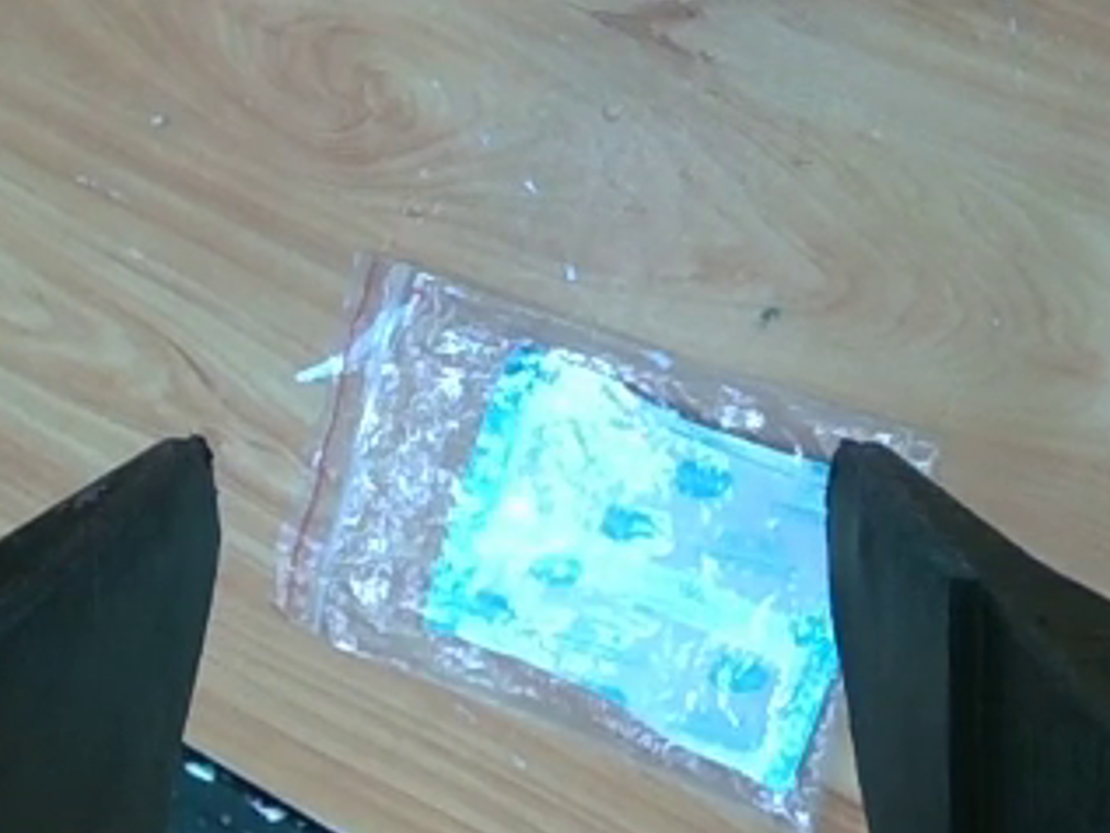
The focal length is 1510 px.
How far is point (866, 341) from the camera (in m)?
0.30
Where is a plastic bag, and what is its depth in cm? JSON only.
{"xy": [555, 540], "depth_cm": 32.5}
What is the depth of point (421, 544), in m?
0.34
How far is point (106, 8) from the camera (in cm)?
35.9
